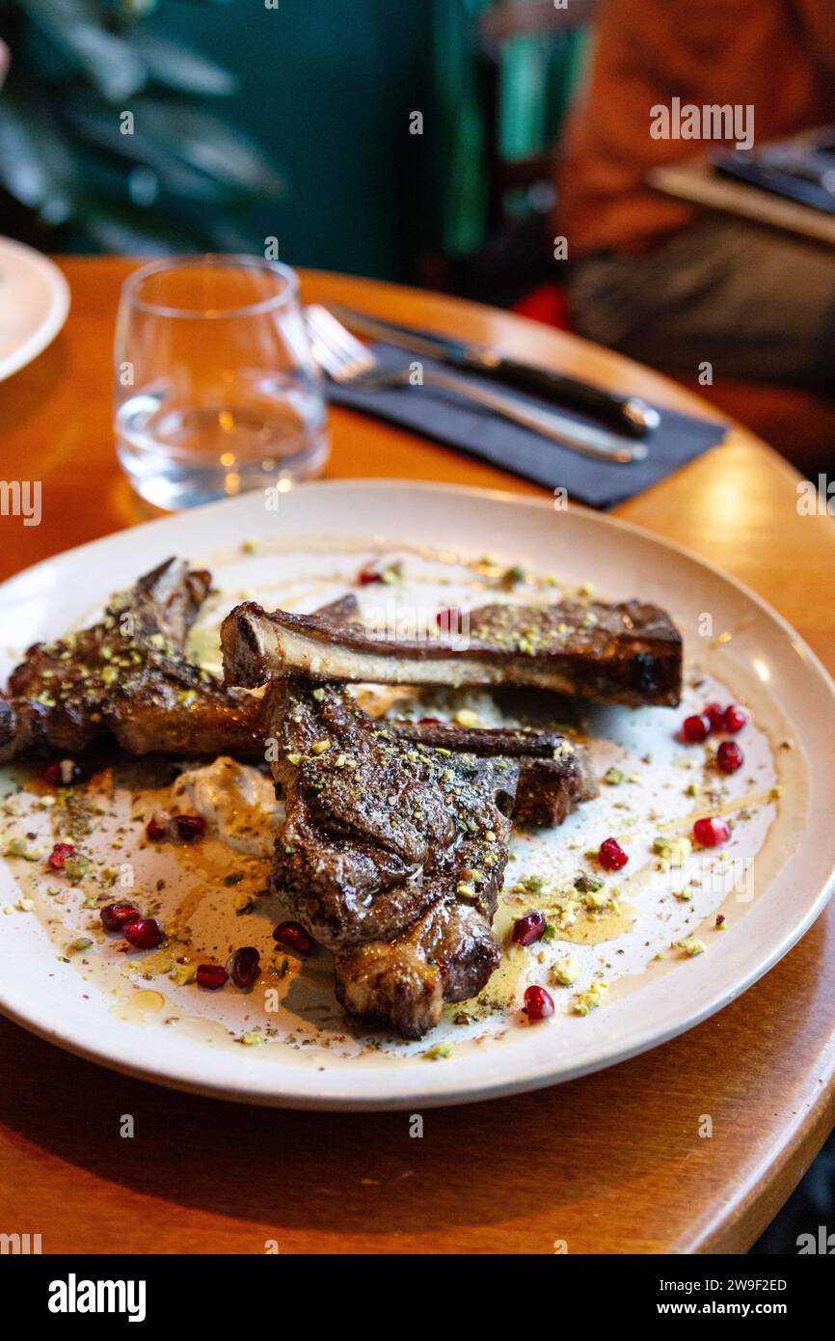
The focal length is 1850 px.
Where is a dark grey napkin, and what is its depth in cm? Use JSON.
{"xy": [525, 443], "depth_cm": 76.4}
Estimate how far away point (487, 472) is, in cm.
75.5
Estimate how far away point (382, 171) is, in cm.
141.7
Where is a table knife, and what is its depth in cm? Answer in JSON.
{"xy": [509, 373], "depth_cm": 79.9}
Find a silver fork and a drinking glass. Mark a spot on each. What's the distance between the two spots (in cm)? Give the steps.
Silver fork: pixel (380, 378), depth ≈ 80.0 cm
Drinking glass: pixel (215, 380), depth ≈ 73.6 cm
Offset in the image plane ≈ 6.5 cm
Depth offset = 80.0 - 73.6 = 6.4 cm
Straight-line distance = √(offset in the image plane² + depth offset²) = √(6.5² + 6.4²) = 9.1 cm
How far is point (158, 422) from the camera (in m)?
0.737
